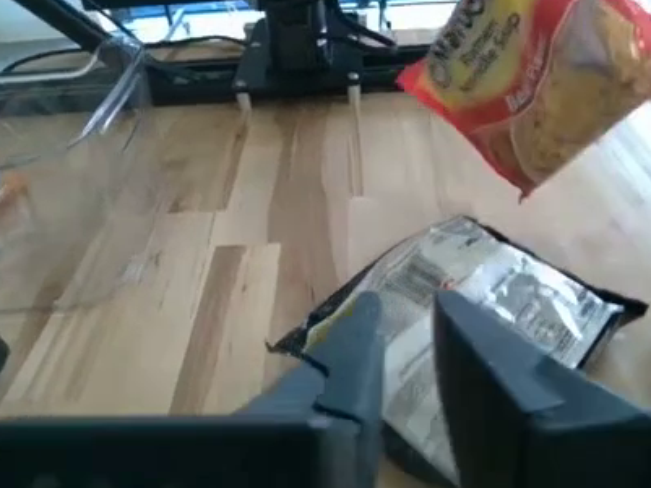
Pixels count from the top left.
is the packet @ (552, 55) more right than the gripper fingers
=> Yes.
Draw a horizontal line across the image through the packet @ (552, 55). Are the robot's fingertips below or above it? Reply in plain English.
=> The robot's fingertips appear below the packet @ (552, 55) in the image.
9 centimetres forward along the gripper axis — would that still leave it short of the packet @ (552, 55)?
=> Yes.
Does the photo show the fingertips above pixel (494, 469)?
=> Yes.
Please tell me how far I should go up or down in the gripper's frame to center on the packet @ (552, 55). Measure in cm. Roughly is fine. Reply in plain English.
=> Jog 4 centimetres up.
